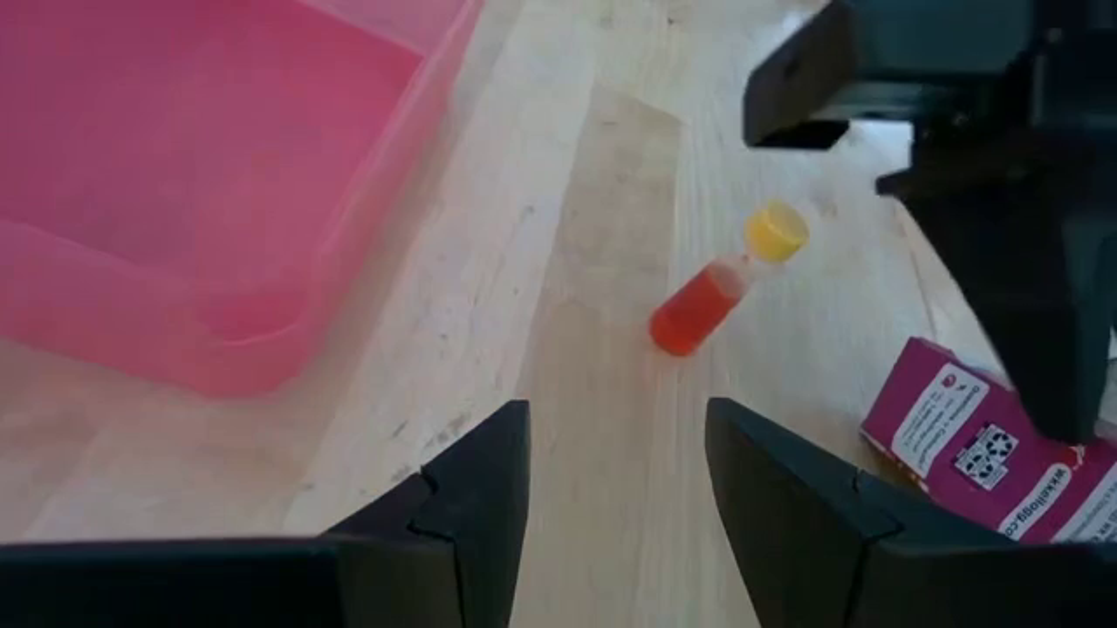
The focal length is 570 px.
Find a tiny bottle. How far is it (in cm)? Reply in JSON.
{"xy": [688, 316], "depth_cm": 19.4}
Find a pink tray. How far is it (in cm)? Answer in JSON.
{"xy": [219, 122], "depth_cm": 18.6}
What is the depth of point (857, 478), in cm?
7.1
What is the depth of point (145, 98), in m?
0.181
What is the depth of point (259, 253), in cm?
16.7
